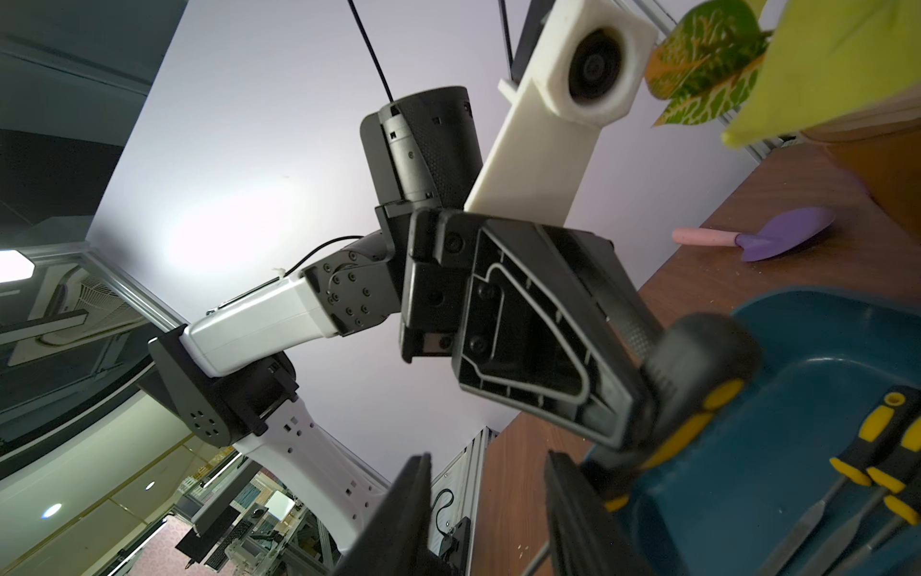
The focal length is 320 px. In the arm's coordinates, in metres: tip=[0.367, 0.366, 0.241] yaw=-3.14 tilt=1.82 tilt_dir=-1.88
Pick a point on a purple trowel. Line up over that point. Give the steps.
Purple trowel: pixel (791, 226)
Spot straight below the gripper: below the picture
Error right in the picture ≈ 0.301 m
Error up in the picture ≈ 0.268 m
Picture right, in the arm's axes = (cos(yaw), sin(yaw)) = (cos(-3.14), sin(-3.14)) = (-1.000, -0.002)
Picture up, in the arm's axes = (-sin(yaw), cos(yaw)) = (0.002, -1.000)
Move = error right × picture right + error up × picture up = 0.301 × (-1.000, -0.002) + 0.268 × (0.002, -1.000) = (-0.300, -0.269) m
New position = tip + move = (0.367, 0.366) + (-0.300, -0.269) = (0.067, 0.097) m
Distance to move = √((-0.300)² + (-0.269)²) = 0.403 m
Already lined up (within 0.02 m)? 0.403 ≥ 0.02, so no
